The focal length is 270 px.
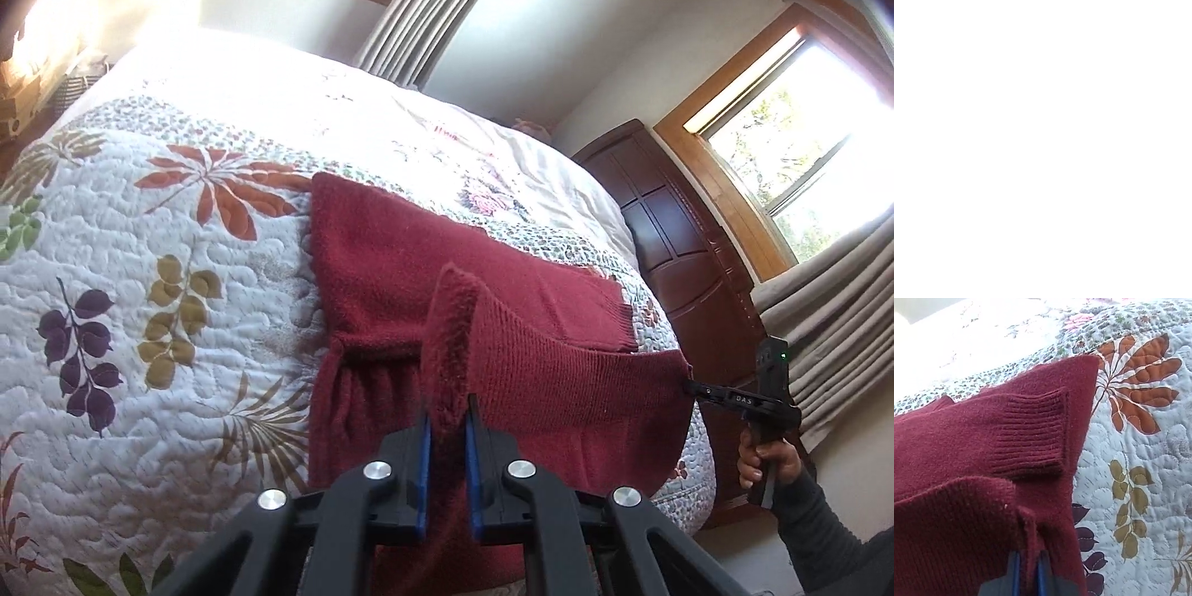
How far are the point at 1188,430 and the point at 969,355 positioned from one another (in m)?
0.74

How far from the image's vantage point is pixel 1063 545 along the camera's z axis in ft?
0.66

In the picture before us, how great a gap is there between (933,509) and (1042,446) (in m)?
0.11

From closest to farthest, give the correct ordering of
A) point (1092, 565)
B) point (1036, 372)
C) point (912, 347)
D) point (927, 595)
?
point (927, 595), point (1092, 565), point (1036, 372), point (912, 347)

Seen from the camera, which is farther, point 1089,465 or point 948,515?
point 1089,465

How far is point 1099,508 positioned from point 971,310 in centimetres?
108.0

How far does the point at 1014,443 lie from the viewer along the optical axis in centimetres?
23.6

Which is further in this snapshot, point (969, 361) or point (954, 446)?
point (969, 361)

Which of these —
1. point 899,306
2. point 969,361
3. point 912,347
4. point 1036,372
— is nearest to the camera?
point 1036,372

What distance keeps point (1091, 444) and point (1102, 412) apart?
4.2 cm

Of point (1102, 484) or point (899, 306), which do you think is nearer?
point (1102, 484)

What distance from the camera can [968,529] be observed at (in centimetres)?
14.3

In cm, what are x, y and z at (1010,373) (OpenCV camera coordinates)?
(-5.9, -14.0, 49.3)

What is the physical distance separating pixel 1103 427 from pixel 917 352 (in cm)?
107.6

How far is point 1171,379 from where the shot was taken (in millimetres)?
284

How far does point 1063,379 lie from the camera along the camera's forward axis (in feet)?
0.84

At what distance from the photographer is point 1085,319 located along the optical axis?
0.68 meters

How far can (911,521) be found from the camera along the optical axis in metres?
0.15

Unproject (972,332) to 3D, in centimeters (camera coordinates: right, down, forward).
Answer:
(-25.3, -44.1, 92.1)

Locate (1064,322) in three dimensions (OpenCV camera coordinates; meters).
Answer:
(0.064, -0.363, 0.716)

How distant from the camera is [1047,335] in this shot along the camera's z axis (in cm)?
71.9

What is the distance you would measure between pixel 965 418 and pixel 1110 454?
0.507 ft

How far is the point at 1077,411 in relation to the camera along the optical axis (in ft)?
0.78
